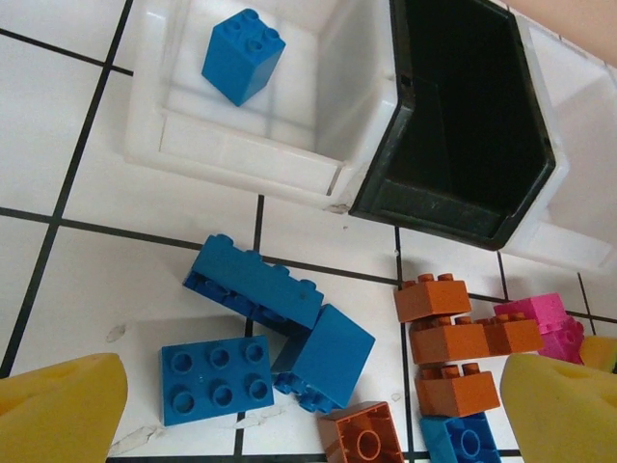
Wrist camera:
> If a curtain were drawn across the photo starting from the left edge, would the orange-brown lego seen at (446,393) be hidden before the centre is?
(A) no (B) yes
(A)
> Measuring how far the blue brick seen at (318,367) is from the orange-brown lego seen at (446,393), with the tape's end hooked on the blue brick seen at (318,367), which way does the tape run across the photo: left or right?
(A) left (B) right
(B)
> Which of the blue lego seen at (245,48) or the blue brick seen at (318,367) would a wiper moving upward from the image's bottom border reach sooner?
(A) the blue lego (B) the blue brick
(B)
> Looking from the bottom of the picture upward, is the orange-brown lego seen at (446,393) seen earlier than the blue lego seen at (245,48)?
(A) yes (B) no
(A)
